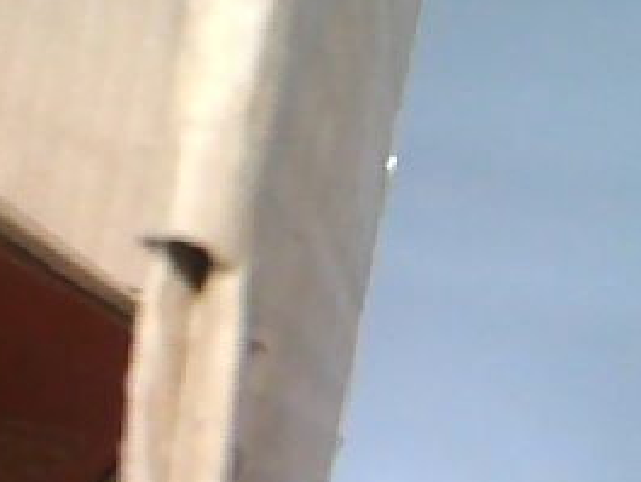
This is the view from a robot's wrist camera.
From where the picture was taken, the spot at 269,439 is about 0.126 m away.
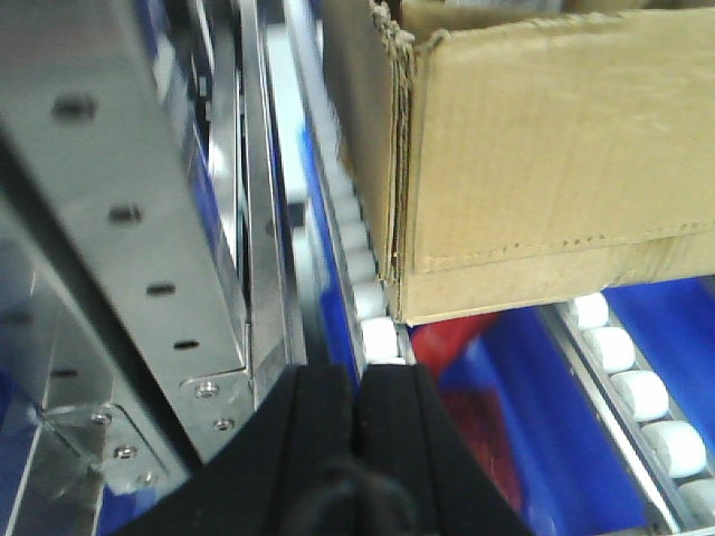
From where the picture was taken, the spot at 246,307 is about 0.338 m away.
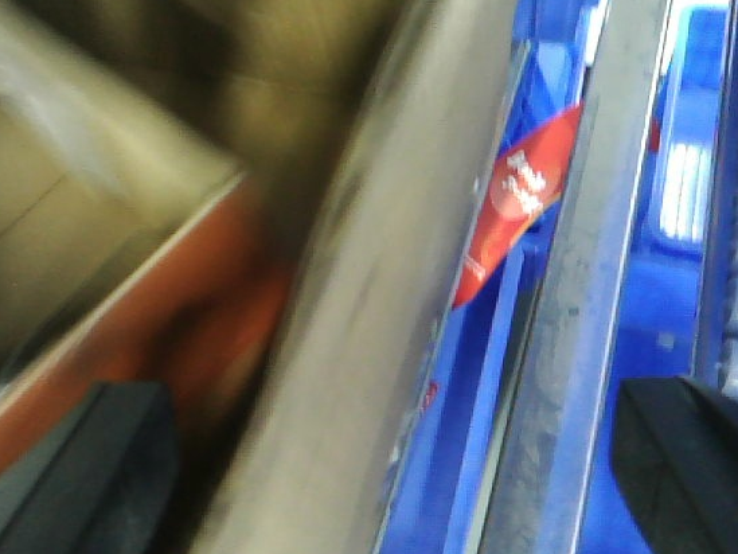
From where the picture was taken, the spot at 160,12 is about 0.374 m away.
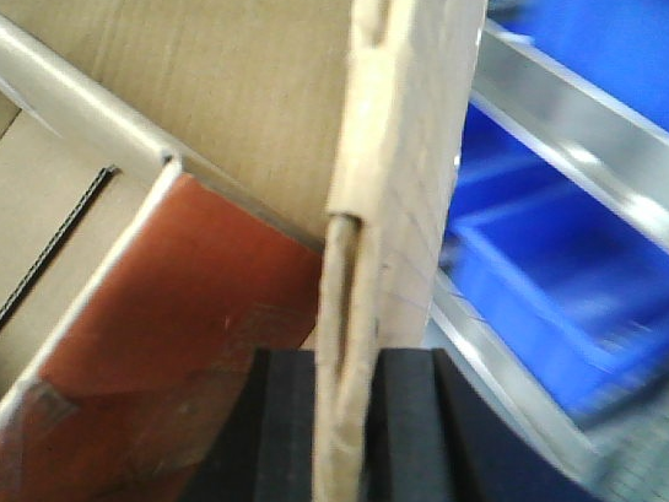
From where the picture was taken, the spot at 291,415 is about 0.087 m away.
